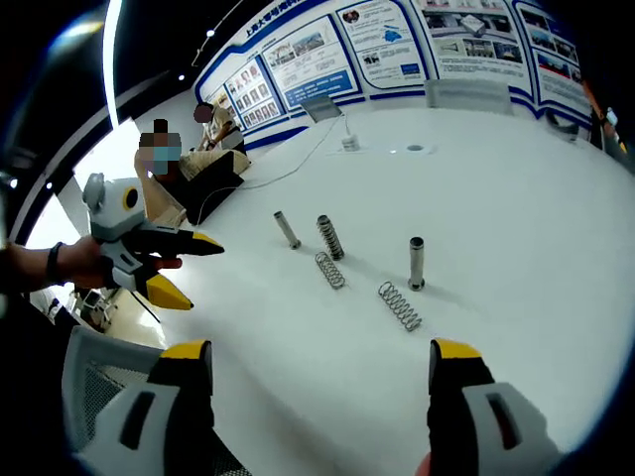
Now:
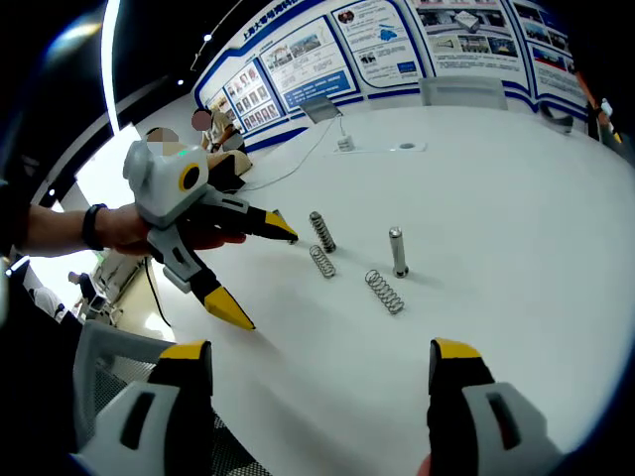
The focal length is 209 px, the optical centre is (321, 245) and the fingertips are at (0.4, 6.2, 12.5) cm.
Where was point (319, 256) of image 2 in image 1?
[326, 263]
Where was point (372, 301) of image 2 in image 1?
[385, 316]
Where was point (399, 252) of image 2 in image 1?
[417, 264]
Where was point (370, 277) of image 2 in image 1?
[384, 290]
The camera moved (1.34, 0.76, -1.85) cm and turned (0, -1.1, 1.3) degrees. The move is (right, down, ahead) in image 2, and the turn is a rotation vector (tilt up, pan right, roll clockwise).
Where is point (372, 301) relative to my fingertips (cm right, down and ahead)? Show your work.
Match in image 1: (385, 316)
Lens distortion: too large to triangulate
Depth by eye ≈ 19.4 cm
Right of the camera ≈ 5.0 cm
Down from the camera ≈ 5.5 cm
From the fingertips = (right, down, depth) - fingertips = (5.0, 5.5, 19.4) - (0.4, 6.2, 12.5) = (4.6, -0.7, 6.9) cm
Between the fingers? no
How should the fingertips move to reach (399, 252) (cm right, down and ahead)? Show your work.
Match in image 1: (417, 264)
Lens distortion: too large to triangulate
Depth by eye ≈ 18.0 cm
Right of the camera ≈ 7.0 cm
Down from the camera ≈ 0.6 cm
From the fingertips = (right, down, depth) - fingertips = (7.0, 0.6, 18.0) - (0.4, 6.2, 12.5) = (6.6, -5.6, 5.5) cm
Between the fingers? no
